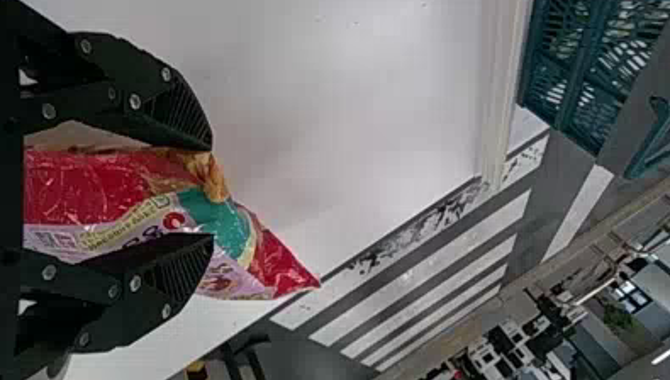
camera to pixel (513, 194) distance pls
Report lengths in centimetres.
299.6

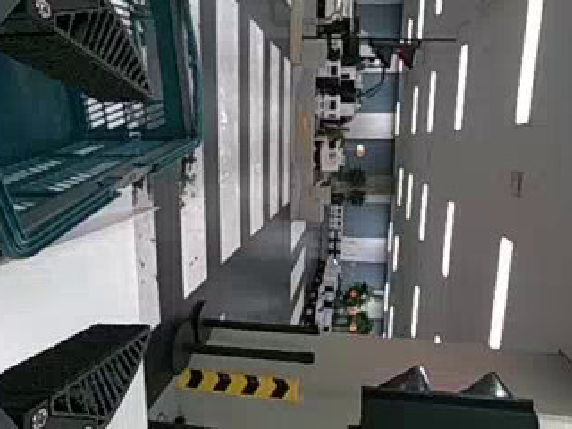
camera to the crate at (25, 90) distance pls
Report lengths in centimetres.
41.0

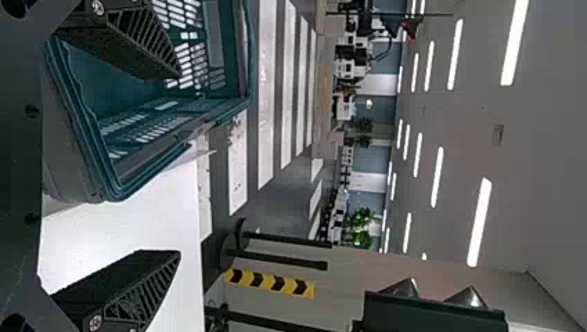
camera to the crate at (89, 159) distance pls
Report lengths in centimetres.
19.7

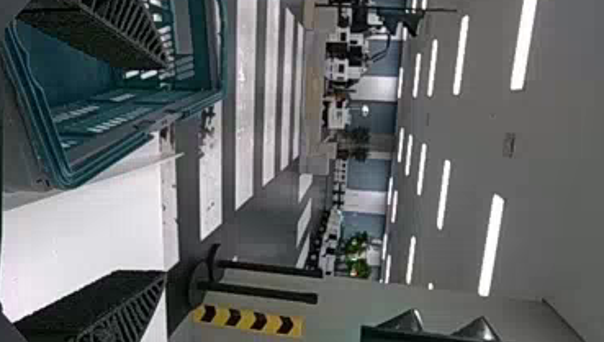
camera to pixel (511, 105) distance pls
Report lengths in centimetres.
380.5

